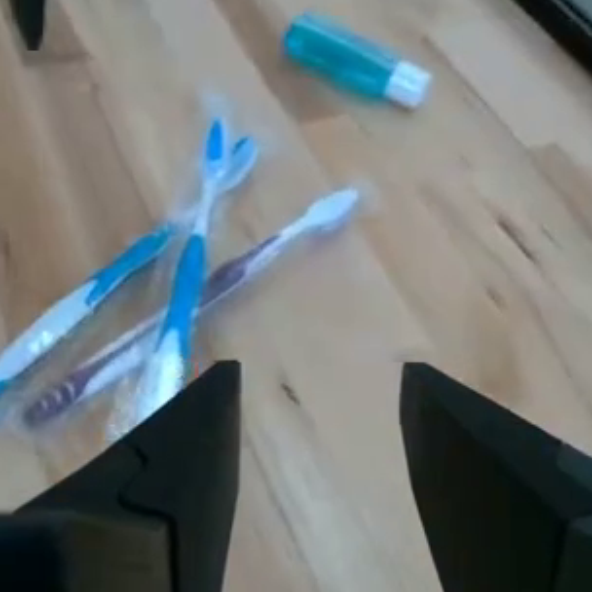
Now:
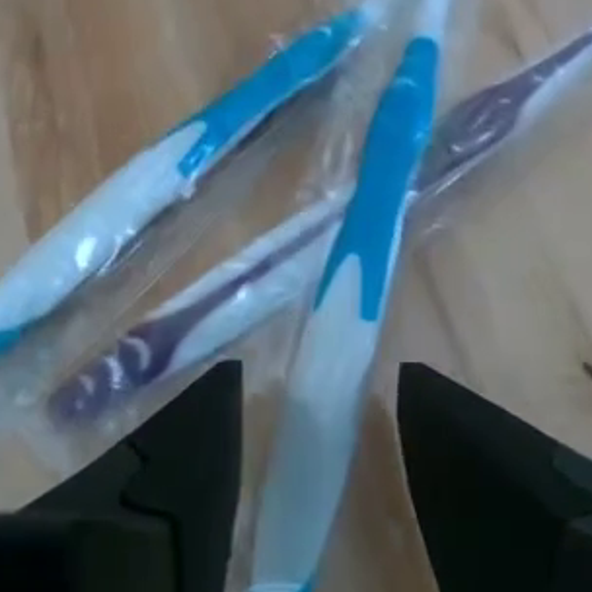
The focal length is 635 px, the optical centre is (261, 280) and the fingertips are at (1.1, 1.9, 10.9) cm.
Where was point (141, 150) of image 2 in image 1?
[65, 294]
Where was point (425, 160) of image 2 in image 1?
[203, 293]
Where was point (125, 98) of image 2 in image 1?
[55, 269]
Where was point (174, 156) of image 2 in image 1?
[82, 296]
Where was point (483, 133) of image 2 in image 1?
[231, 279]
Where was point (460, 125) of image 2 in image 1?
[220, 275]
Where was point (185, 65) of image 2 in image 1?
[86, 251]
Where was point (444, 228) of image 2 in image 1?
[214, 323]
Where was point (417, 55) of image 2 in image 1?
[193, 247]
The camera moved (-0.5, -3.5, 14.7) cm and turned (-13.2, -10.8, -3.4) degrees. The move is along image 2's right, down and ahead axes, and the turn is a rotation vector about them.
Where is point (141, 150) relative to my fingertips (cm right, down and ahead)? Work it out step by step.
In image 1: (65, 294)
Lens distortion: small
Without the rotation = (65, 294) rotated by (13.2, 10.8, 3.4) degrees = (192, 140)
Shift in x = 192 − 141 = 51 px
Pixels from centre = 192 − 261 = -69 px
Depth = (focal length × move right − pixels from centre × move ahead) ÷ shift = (635 × (-0.5) − (-69) × 14.7) ÷ 51 = (-317.5 − (-1014.3)) ÷ 51 = 696.8 ÷ 51 = 13.7 cm
Right of the camera = (x − centre x) × depth ÷ focal length = (141 − 261) × 13.7 ÷ 635 = -2.6 cm
Down from the camera = (y − centre y) × depth ÷ focal length = (150 − 280) × 13.7 ÷ 635 = -2.8 cm
From the fingertips = (right, down, depth) − fingertips = (-2.6, -2.8, 13.7) − (1.1, 1.9, 10.9) = (-3.7, -4.7, 2.8) cm
Would closing now pinch that exact spot? no
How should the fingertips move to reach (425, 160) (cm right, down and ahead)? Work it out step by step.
In image 1: (203, 293)
Lens distortion: small
Without the rotation = (203, 293) rotated by (13.2, 10.8, 3.4) degrees = (327, 144)
Shift in x = 327 − 425 = -98 px
Pixels from centre = 327 − 261 = 66 px
Depth = (focal length × move right − pixels from centre × move ahead) ÷ shift = (635 × (-0.5) − 66 × 14.7) ÷ (-98) = (-317.5 − 970.2) ÷ (-98) = -1287.7 ÷ (-98) = 13.1 cm
Right of the camera = (x − centre x) × depth ÷ focal length = (425 − 261) × 13.1 ÷ 635 = 3.4 cm
Down from the camera = (y − centre y) × depth ÷ focal length = (160 − 280) × 13.1 ÷ 635 = -2.5 cm
From the fingertips = (right, down, depth) − fingertips = (3.4, -2.5, 13.1) − (1.1, 1.9, 10.9) = (2.3, -4.4, 2.2) cm
Would closing now pinch that exact spot? no
